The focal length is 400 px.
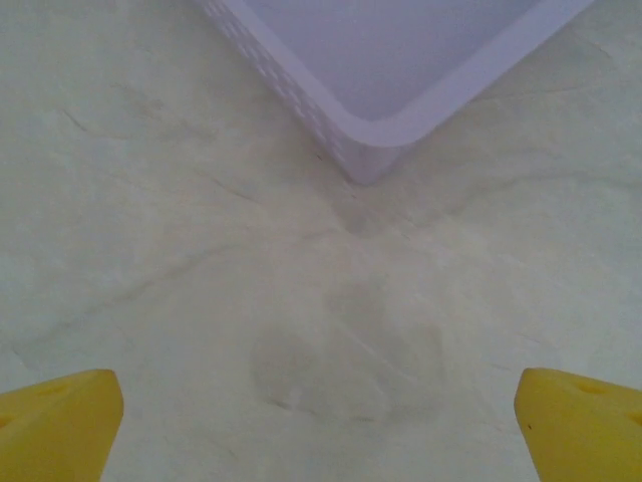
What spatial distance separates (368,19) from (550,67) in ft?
0.318

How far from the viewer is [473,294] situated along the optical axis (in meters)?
0.185

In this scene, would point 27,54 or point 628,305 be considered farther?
point 27,54

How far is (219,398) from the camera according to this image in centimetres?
18.9

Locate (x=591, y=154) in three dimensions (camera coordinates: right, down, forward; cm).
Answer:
(13.5, -4.3, 19.1)

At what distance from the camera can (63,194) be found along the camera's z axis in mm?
214

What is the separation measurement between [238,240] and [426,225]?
0.094 metres

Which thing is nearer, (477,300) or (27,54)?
(477,300)

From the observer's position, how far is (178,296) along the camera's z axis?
0.198 m

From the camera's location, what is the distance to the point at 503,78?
7.91 inches

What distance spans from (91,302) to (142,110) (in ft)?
0.352

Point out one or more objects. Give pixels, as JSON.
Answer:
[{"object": "lavender mesh basket", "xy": [401, 91]}]

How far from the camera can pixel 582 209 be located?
187mm

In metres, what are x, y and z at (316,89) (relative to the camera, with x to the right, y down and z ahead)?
(0.000, -0.049, 0.126)

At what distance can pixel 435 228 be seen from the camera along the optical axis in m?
0.192

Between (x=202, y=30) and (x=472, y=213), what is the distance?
7.07 inches

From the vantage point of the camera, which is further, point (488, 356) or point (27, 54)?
point (27, 54)

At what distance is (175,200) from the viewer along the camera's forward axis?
0.679 ft
